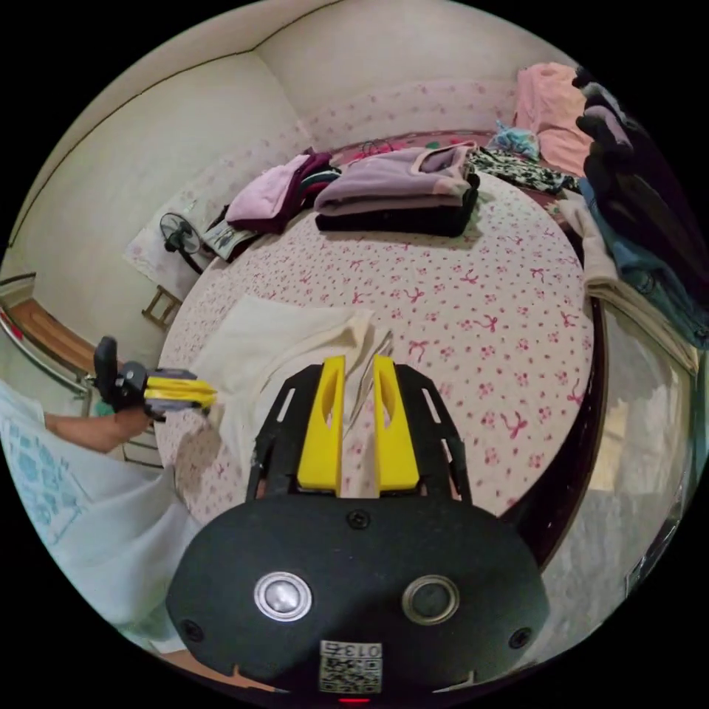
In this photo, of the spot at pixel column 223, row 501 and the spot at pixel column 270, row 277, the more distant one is the spot at pixel column 270, row 277.
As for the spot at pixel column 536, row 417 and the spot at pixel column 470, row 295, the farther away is the spot at pixel column 470, row 295.
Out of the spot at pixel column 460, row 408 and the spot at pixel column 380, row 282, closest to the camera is the spot at pixel column 460, row 408.
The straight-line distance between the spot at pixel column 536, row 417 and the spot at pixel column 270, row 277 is 26.6 inches.
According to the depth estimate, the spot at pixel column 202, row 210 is 62.3 inches from the camera.
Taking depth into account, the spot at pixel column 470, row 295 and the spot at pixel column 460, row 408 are 7.4 inches apart.
